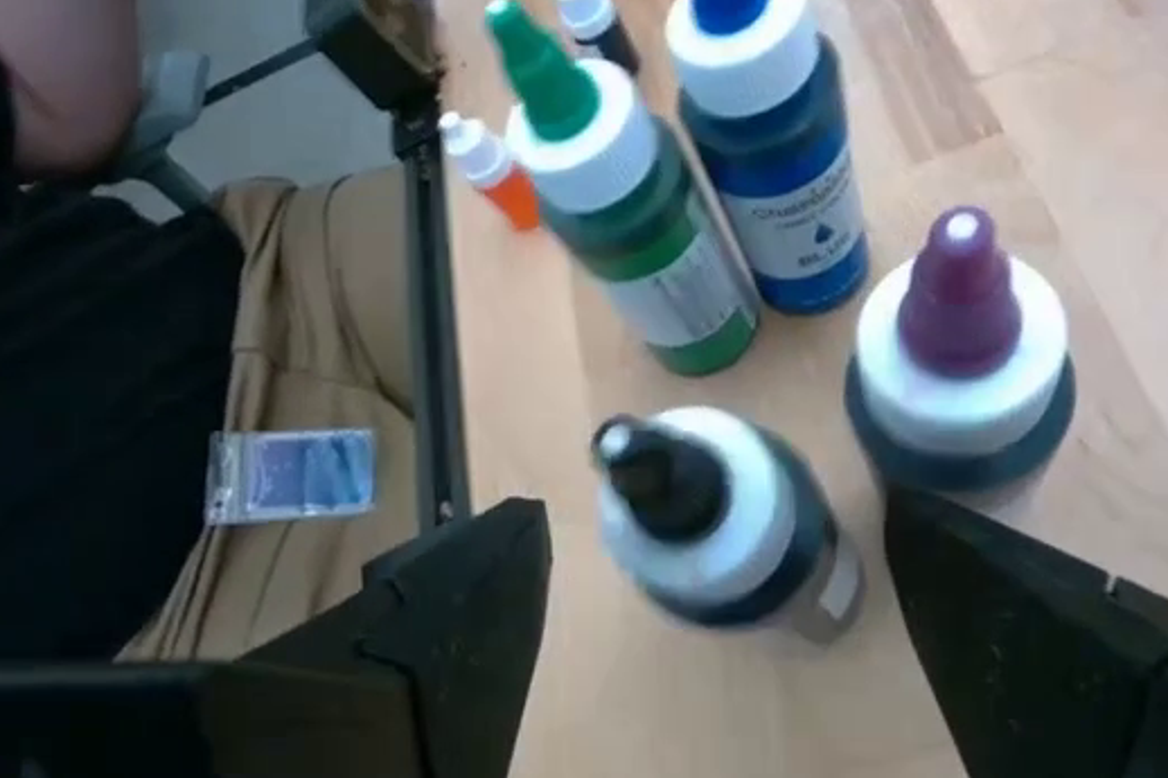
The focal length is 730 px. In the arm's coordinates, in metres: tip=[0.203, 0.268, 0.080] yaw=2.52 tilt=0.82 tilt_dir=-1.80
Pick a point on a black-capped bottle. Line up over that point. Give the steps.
Black-capped bottle: at (720, 522)
Spot straight below the gripper: (721, 513)
Error right in the picture ≈ 0.000 m
Error up in the picture ≈ -0.001 m
Picture right, in the arm's axes = (cos(yaw), sin(yaw)) = (cos(2.52), sin(2.52)) = (-0.813, 0.582)
Picture up, in the arm's axes = (-sin(yaw), cos(yaw)) = (-0.582, -0.813)
Move = error right × picture right + error up × picture up = 0.000 × (-0.813, 0.582) + (-0.001) × (-0.582, -0.813) = (0.001, 0.001) m
Target = tip + move = (0.203, 0.268) + (0.001, 0.001) = (0.204, 0.269) m
Length of the move = √(0.001² + 0.001²) = 0.001 m
Lined up before the move (within 0.02 m)? 0.001 < 0.02, so yes
